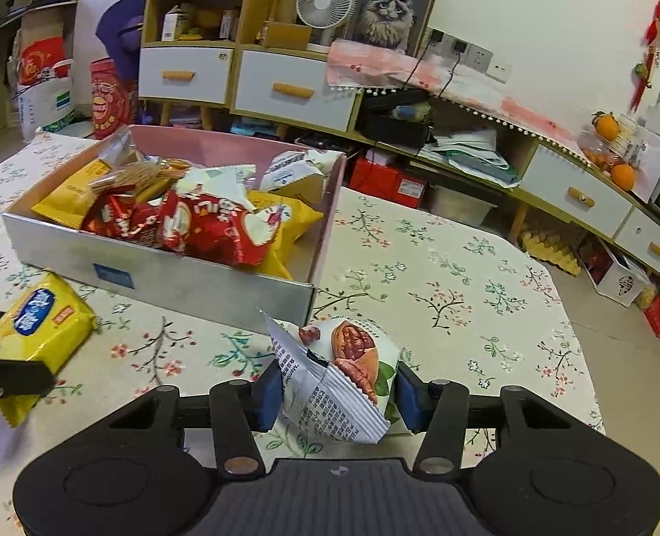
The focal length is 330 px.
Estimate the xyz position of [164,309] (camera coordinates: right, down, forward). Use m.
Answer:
(-0.102, 0.024, 0.186)

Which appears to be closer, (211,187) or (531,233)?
(211,187)

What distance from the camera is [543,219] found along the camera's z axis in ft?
3.521

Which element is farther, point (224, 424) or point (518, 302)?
point (518, 302)

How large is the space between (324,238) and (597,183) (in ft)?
3.555

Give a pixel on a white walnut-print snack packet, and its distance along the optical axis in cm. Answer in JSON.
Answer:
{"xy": [339, 375], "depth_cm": 11.2}

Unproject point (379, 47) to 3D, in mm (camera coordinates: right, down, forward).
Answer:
(145, -686, 864)

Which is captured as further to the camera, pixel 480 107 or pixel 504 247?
pixel 480 107

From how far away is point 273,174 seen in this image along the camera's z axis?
26.7 centimetres

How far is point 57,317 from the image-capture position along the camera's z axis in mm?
136

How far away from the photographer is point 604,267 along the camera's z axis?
0.968 m

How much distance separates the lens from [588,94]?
0.840m

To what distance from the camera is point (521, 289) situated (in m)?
0.294

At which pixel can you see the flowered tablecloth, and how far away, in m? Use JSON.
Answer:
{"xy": [452, 284], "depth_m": 0.271}

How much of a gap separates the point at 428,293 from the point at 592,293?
1164 millimetres

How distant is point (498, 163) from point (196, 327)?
37.71 inches

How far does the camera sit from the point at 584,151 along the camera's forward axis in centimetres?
89.6

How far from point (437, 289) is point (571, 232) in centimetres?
126.0

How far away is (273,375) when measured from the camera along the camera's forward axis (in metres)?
0.111
